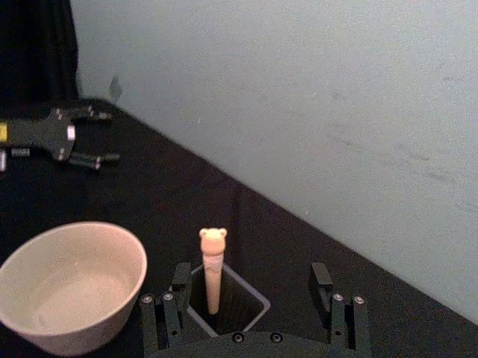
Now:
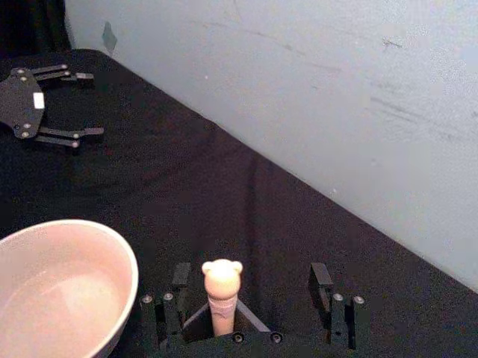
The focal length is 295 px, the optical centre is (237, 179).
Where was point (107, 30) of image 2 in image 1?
[114, 83]
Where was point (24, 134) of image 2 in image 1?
[59, 157]
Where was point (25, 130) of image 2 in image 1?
[60, 154]
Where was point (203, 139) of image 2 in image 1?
[195, 171]
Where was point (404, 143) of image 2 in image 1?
[354, 169]
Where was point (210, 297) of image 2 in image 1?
[205, 254]
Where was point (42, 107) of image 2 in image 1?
[73, 138]
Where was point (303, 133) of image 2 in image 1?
[278, 165]
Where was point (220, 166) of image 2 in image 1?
[210, 193]
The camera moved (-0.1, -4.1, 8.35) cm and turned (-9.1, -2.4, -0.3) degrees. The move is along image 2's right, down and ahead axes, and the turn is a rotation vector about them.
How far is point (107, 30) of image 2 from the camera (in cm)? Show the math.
Same point in image 1: (114, 83)
Lens distortion: small
Corrected for the turn = (114, 83) rotated by (9.1, 2.4, 0.3) degrees = (121, 29)
Disparity in x = 121 - 107 = 14 px
Pixels from centre = 121 - 237 = -116 px
Depth = (focal length * move right - pixels from centre * move ahead) / disparity = (295 * (-0.1) - (-116) * 8.35) / 14 = (-29.5 - (-968.6)) / 14 = 939.1 / 14 = 67.1 cm
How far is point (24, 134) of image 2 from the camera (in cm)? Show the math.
Same point in image 1: (59, 157)
Lens distortion: small
Corrected for the turn = (59, 157) rotated by (9.1, 2.4, 0.3) degrees = (72, 109)
Disparity in x = 72 - 24 = 48 px
Pixels from centre = 72 - 237 = -165 px
Depth = (focal length * move right - pixels from centre * move ahead) / disparity = (295 * (-0.1) - (-165) * 8.35) / 48 = (-29.5 - (-1377.75)) / 48 = 1348.25 / 48 = 28.1 cm
